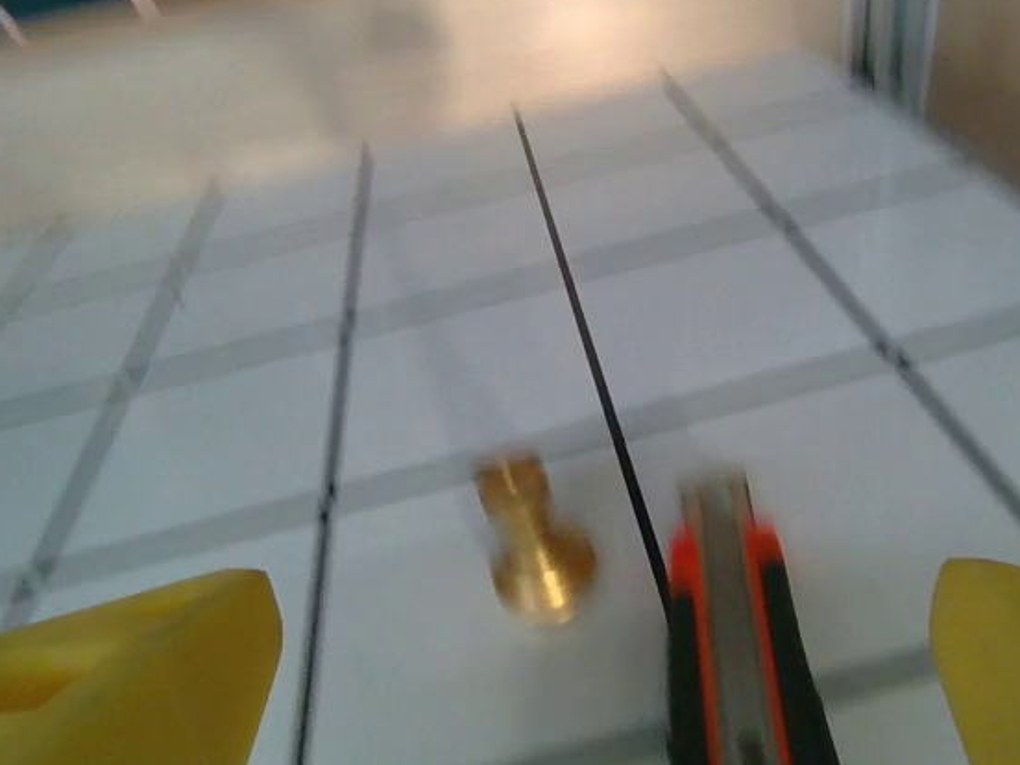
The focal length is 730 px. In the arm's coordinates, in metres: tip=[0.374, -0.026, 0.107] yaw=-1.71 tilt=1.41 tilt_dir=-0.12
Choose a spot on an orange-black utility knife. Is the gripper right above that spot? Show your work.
Orange-black utility knife: at (741, 643)
Where the gripper would land: below the image
Offset right in the image ≈ 0.021 m
Offset up in the image ≈ 0.038 m
Image right, in the arm's axes = (cos(yaw), sin(yaw)) = (cos(-1.71), sin(-1.71)) = (-0.139, -0.990)
Image up, in the arm's axes = (-sin(yaw), cos(yaw)) = (0.990, -0.139)
Move = offset right × image right + offset up × image up = 0.021 × (-0.139, -0.990) + 0.038 × (0.990, -0.139) = (0.035, -0.026) m
New position = tip + move = (0.374, -0.026) + (0.035, -0.026) = (0.409, -0.052) m
Length of the move = √(0.035² + (-0.026)²) = 0.044 m
Lined up (within 0.02 m)? 0.044 ≥ 0.02, so no
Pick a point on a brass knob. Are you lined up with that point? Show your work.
Brass knob: at (533, 549)
Where the gripper would land: below the image
Offset right in the image ≈ -0.029 m
Offset up in the image ≈ 0.070 m
Image right, in the arm's axes = (cos(yaw), sin(yaw)) = (cos(-1.71), sin(-1.71)) = (-0.139, -0.990)
Image up, in the arm's axes = (-sin(yaw), cos(yaw)) = (0.990, -0.139)
Move = offset right × image right + offset up × image up = -0.029 × (-0.139, -0.990) + 0.070 × (0.990, -0.139) = (0.073, 0.019) m
New position = tip + move = (0.374, -0.026) + (0.073, 0.019) = (0.447, -0.007) m
Length of the move = √(0.073² + 0.019²) = 0.075 m
Lined up (within 0.02 m)? 0.075 ≥ 0.02, so no
